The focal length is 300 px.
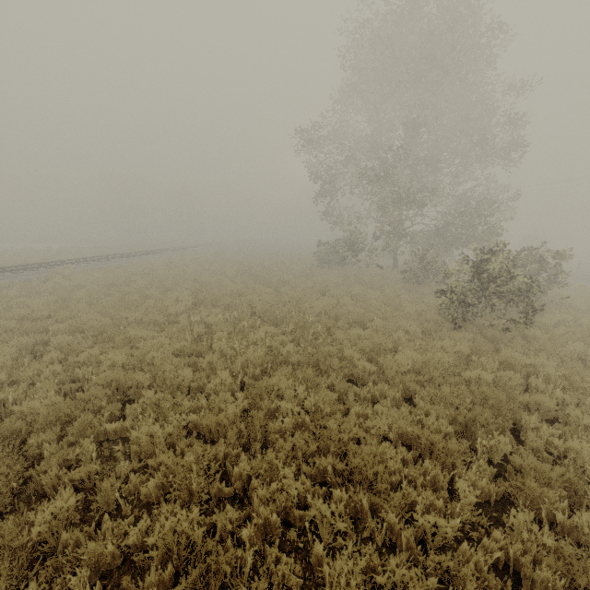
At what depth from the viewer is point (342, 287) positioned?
17.1 meters

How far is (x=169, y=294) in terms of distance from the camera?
14008 mm

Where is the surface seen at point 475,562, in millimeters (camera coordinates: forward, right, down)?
(3182, 1944, 2888)

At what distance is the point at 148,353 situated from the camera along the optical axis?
24.9 ft

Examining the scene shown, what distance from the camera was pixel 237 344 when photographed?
26.5ft

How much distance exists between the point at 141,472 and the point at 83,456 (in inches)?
34.0

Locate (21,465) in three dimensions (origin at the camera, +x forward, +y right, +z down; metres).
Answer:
(4.57, -4.23, 2.63)

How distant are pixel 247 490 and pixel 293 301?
358 inches

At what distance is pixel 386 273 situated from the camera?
71.1 feet

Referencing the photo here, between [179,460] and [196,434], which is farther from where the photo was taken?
[196,434]

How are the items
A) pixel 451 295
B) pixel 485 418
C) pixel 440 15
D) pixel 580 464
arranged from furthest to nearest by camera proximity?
pixel 440 15 > pixel 451 295 > pixel 485 418 > pixel 580 464

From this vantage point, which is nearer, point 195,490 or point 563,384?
point 195,490

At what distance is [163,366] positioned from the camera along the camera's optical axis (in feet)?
22.1

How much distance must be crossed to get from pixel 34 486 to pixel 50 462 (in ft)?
1.50

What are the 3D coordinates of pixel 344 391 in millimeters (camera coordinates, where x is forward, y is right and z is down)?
(6445, 1078, 2105)

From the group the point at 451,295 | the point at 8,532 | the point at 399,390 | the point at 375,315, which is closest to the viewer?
the point at 8,532

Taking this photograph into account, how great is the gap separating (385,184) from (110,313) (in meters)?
16.4

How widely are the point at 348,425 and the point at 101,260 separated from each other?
26712mm

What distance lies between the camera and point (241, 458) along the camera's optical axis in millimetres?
4496

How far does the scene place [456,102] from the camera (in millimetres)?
20141

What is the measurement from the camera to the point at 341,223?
2747 cm

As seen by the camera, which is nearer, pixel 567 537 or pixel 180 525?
pixel 180 525

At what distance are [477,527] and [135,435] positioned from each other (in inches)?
196
